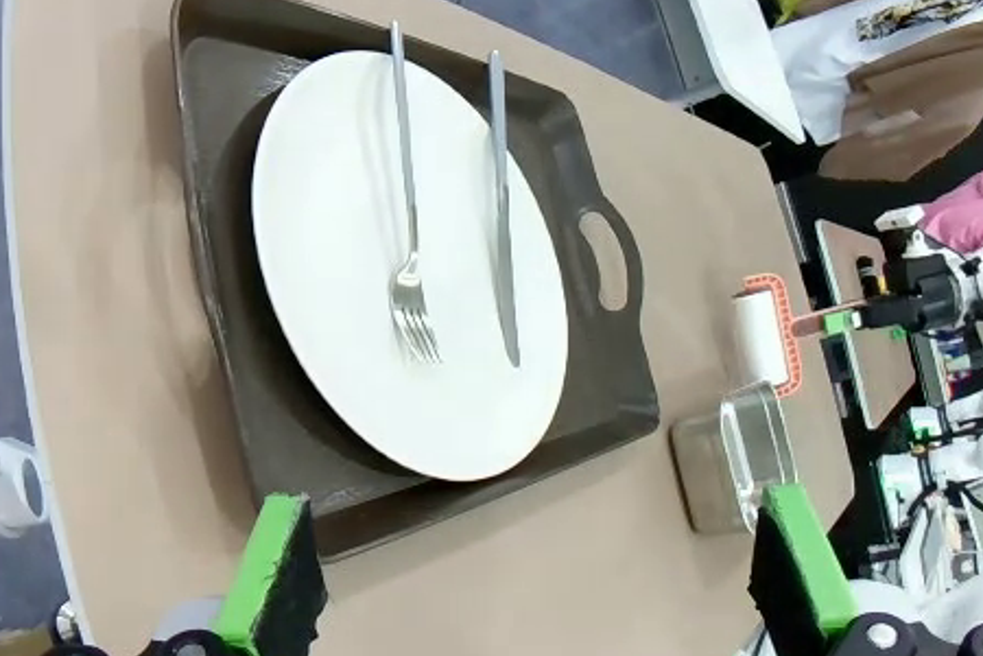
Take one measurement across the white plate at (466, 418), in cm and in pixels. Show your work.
Actual span ≈ 24.9 cm
Opposite edges: (309, 66), (510, 467)
Span in the image = √((510 − 309)² + (467 − 66)²) = 449 px
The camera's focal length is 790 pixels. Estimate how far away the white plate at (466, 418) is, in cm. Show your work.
Distance = focal length × actual span / span in the image = 790 × 24.9 / 449 = 43.8 cm
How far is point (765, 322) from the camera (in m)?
0.81
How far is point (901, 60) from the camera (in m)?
1.83
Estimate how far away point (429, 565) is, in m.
0.41
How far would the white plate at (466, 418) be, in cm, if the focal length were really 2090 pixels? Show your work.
Distance = focal length × actual span / span in the image = 2090 × 24.9 / 449 = 115.9 cm
